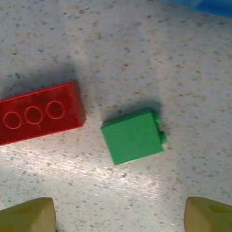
[request] How far forward of the tool tip is the green square brick at (x=132, y=136), along the tool axis? I need it in millimetres. Digits only.
[reply] 92
[request] Do you need to move left to be aligned with the green square brick at (x=132, y=136)? True or false?
[reply] False
[request] how far is the long red three-stud brick at (x=35, y=112) in front of gripper along the direction its pointing
I need it in millimetres. Digits only.
[reply] 94
[request] In this wrist-cam shot, is the long red three-stud brick at (x=35, y=112) on the left or the right side of the fingers?
[reply] left
